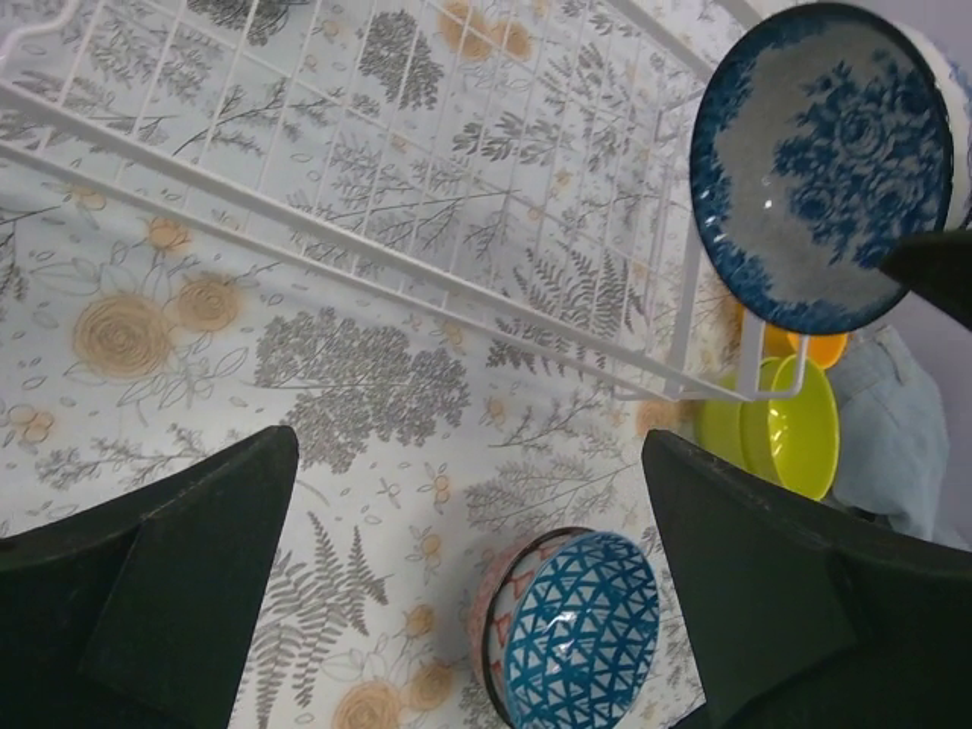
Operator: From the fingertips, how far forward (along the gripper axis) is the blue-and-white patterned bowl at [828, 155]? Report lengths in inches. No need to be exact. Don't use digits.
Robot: Six inches
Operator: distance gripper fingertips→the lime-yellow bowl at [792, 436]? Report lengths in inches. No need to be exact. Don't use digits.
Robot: Seventeen inches
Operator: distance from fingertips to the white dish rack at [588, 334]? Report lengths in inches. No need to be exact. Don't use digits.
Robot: Six inches
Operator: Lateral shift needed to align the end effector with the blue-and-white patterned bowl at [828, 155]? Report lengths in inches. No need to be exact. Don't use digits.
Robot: Right six inches
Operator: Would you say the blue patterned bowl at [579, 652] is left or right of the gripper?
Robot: Right
